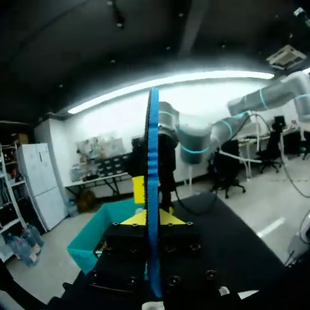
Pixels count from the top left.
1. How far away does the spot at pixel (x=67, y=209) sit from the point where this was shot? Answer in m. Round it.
Roughly 2.57 m.
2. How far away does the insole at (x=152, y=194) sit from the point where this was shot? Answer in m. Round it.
Roughly 0.09 m.
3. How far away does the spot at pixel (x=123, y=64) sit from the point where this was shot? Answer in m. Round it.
Roughly 2.62 m.
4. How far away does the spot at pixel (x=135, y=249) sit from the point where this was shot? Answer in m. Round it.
Roughly 0.07 m.
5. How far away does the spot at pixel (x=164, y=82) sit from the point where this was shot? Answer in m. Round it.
Roughly 2.77 m.
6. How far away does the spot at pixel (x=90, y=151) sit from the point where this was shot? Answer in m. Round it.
Roughly 3.22 m.
